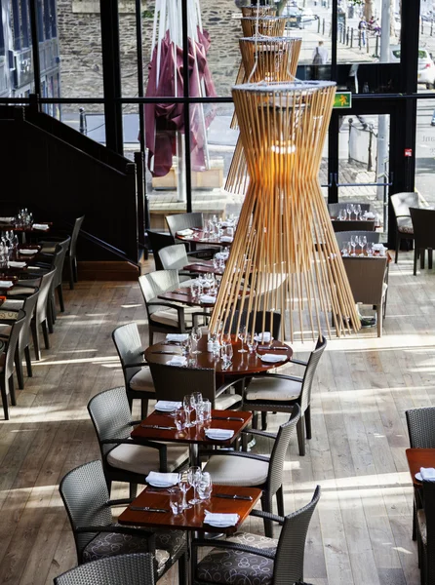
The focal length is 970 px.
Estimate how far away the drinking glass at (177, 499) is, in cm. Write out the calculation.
Opposite edges: (176, 486), (176, 515)
Physical size ≈ 16.5 cm
Size in pixels = 515 - 486 = 29 px
Depth = focal length × physical size / size in pixels = 970 × 16.5 / 29 = 551.9 cm
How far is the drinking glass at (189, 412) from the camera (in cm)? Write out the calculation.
Opposite edges: (189, 395), (189, 427)
Physical size ≈ 21.3 cm
Size in pixels = 427 - 395 = 32 px
Depth = focal length × physical size / size in pixels = 970 × 21.3 / 32 = 645.7 cm
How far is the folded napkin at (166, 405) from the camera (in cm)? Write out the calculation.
Opposite edges: (154, 405), (181, 407)
Physical size ≈ 19.0 cm
Size in pixels = √((181 - 154)² + (407 - 405)²) = 27 px
Depth = focal length × physical size / size in pixels = 970 × 19.0 / 27 = 682.6 cm
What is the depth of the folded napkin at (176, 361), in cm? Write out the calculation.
Opposite edges: (166, 362), (187, 364)
Physical size ≈ 16.8 cm
Size in pixels = √((187 - 166)² + (364 - 362)²) = 21 px
Depth = focal length × physical size / size in pixels = 970 × 16.8 / 21 = 776.0 cm
